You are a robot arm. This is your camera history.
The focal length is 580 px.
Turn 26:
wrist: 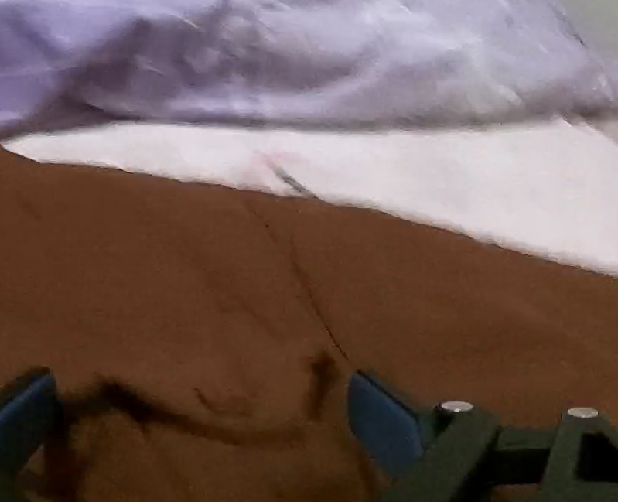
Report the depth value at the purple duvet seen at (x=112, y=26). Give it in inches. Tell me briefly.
It's roughly 13.1 inches from the lens.
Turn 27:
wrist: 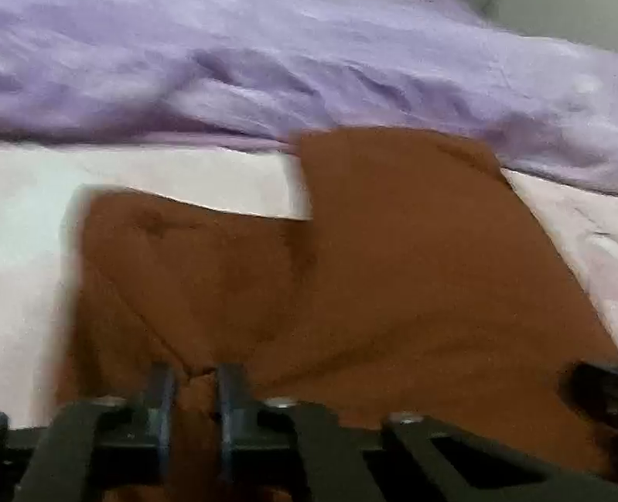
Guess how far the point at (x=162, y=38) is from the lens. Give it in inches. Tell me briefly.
26.4 inches from the camera.
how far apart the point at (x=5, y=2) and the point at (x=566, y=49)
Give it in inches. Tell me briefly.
I get 35.9 inches.
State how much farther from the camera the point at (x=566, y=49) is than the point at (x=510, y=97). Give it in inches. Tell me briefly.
The point at (x=566, y=49) is farther by 9.5 inches.
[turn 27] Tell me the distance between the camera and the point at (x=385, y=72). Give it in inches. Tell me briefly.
Around 25.6 inches.
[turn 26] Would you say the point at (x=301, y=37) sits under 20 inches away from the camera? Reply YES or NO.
YES.
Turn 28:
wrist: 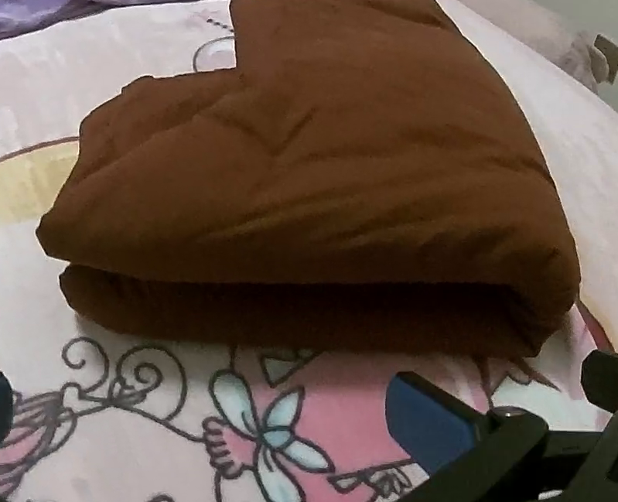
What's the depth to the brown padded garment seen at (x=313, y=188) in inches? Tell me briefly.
Close to 9.6 inches.
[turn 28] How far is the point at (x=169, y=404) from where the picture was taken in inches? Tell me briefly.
Somewhere near 10.5 inches.
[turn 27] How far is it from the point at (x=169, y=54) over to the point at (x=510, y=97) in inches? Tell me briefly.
Straight line: 16.4 inches.
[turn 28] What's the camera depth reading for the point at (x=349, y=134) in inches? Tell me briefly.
About 10.4 inches.
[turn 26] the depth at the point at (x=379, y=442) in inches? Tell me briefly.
Depth: 4.9 inches.
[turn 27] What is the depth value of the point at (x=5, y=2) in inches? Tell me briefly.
It's roughly 24.8 inches from the lens.
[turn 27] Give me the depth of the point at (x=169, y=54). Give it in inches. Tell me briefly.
Close to 22.7 inches.
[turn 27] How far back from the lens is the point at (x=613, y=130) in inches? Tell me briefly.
Close to 31.2 inches.
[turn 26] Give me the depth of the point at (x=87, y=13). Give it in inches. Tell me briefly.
I'd say 13.1 inches.
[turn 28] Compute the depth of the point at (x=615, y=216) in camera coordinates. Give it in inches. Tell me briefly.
Around 16.6 inches.
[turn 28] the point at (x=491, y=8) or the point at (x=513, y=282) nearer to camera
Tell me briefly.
The point at (x=513, y=282), by the look of it.
